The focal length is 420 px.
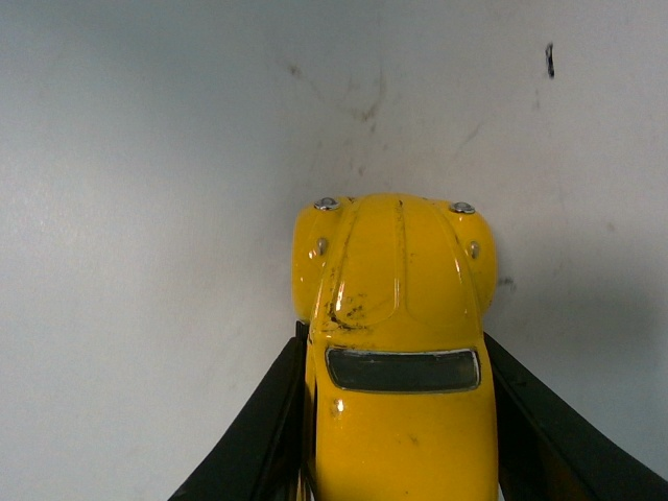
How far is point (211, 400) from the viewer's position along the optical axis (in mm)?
108

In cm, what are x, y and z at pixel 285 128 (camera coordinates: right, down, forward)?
(-1.3, -3.4, 11.0)

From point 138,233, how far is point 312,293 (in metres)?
0.05

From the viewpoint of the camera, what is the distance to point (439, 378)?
7.6cm

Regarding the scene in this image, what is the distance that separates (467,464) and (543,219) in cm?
7.4

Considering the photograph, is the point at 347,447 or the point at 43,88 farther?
the point at 43,88

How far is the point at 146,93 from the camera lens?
0.11 meters

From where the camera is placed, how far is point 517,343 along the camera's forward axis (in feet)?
0.38

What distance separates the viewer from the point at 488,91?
0.12m

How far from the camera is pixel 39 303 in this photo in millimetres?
107

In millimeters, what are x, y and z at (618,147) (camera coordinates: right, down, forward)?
(82, -31, 119)

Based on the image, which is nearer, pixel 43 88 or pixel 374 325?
pixel 374 325

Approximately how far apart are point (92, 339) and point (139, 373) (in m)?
0.01

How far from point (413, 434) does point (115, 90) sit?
108 mm

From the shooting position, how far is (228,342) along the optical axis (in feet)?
0.35

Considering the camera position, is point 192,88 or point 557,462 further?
point 192,88

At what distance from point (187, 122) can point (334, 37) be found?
4.6 cm

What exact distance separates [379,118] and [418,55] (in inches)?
0.83

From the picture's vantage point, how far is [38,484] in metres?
0.11

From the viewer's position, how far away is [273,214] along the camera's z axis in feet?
0.36

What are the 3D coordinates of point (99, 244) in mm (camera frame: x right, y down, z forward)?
(-61, -3, 107)
